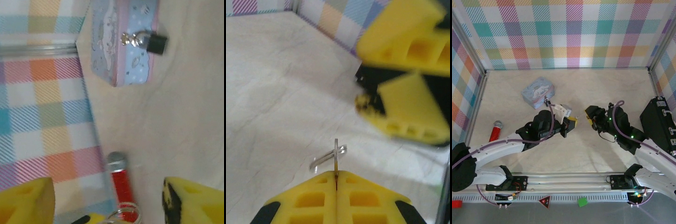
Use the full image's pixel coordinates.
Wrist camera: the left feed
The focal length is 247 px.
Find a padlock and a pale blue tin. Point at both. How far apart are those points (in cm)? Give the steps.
Padlock: pixel (156, 43), depth ≈ 40.5 cm
Pale blue tin: pixel (122, 30), depth ≈ 40.7 cm
Offset across the image ≈ 6.0 cm
Depth offset = 40.7 - 40.5 = 0.2 cm
Total distance = sqrt(offset across the image^2 + depth offset^2) = sqrt(6.0^2 + 0.2^2) = 6.0 cm
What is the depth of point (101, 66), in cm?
49.1
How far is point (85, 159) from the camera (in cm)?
80.7
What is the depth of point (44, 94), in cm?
85.5
